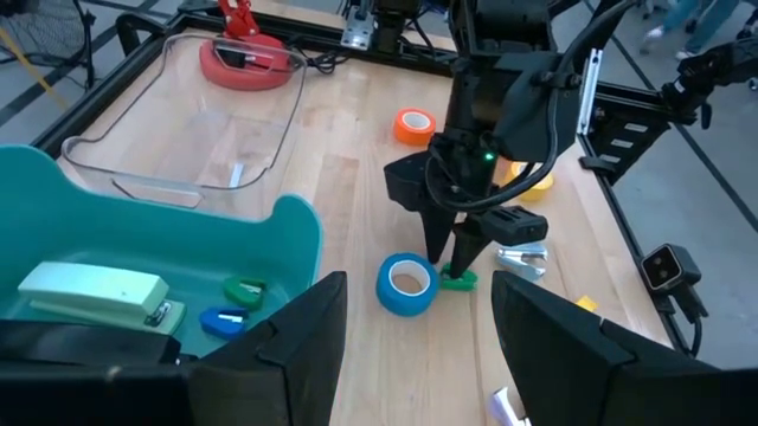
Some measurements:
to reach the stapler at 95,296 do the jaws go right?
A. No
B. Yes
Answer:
A
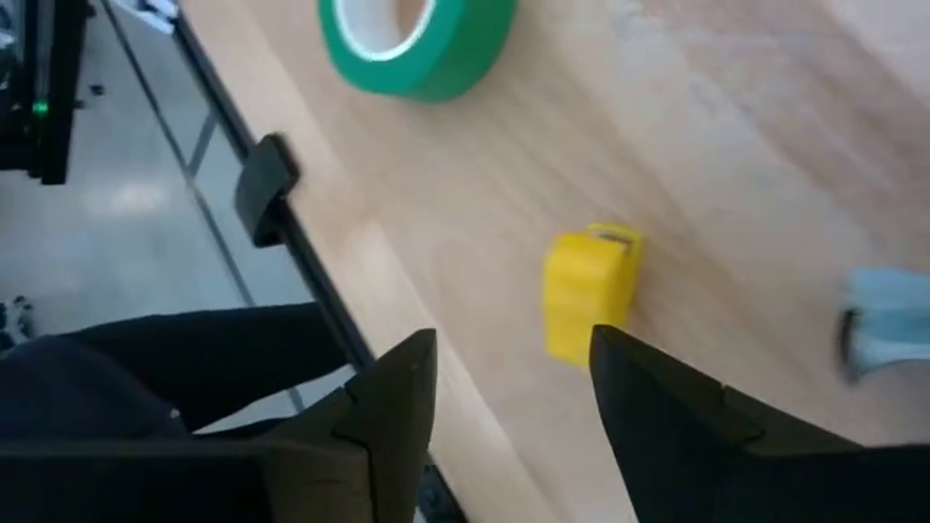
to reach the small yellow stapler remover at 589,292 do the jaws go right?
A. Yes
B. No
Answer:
A
